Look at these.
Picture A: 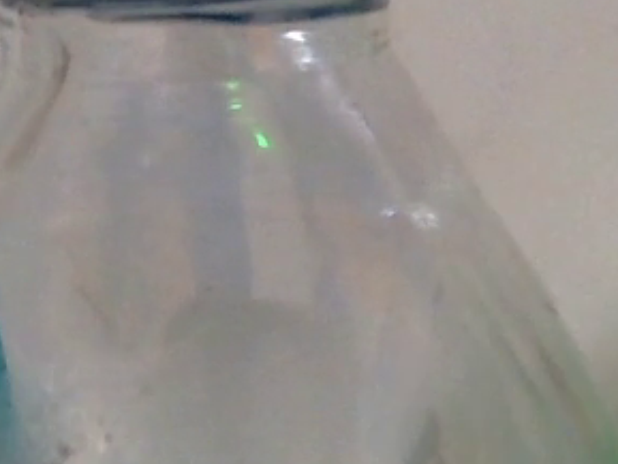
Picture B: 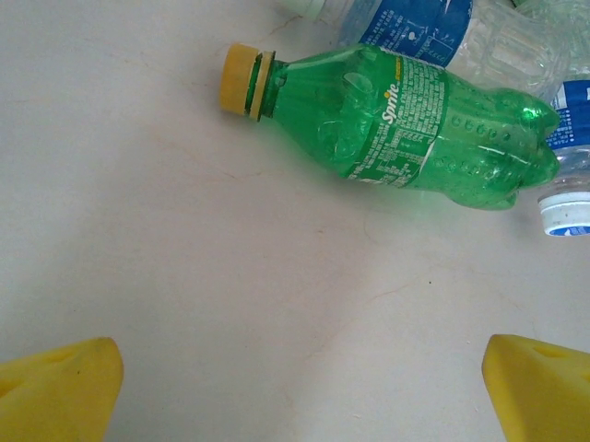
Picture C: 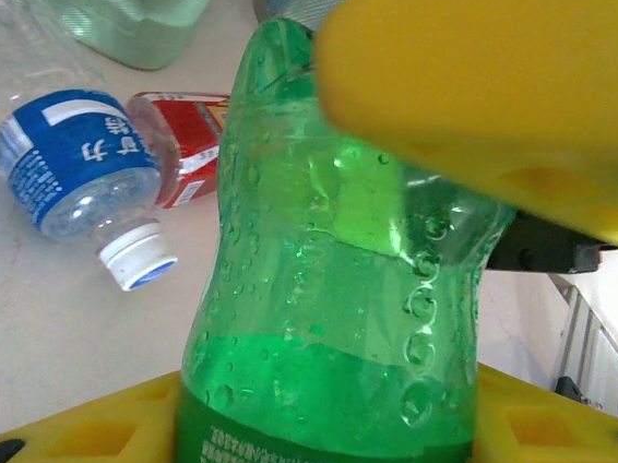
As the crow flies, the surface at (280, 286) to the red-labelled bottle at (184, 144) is 18 centimetres.
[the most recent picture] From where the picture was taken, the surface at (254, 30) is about 42 centimetres away.
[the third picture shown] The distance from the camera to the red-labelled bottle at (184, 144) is 23 centimetres.
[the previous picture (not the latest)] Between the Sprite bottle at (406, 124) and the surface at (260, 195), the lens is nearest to the Sprite bottle at (406, 124).
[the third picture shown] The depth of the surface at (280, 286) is 6 centimetres.
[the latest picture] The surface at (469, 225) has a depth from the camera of 6 centimetres.
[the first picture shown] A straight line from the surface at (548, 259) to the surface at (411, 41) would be 4 centimetres long.
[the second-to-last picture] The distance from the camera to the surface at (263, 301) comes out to 16 centimetres.
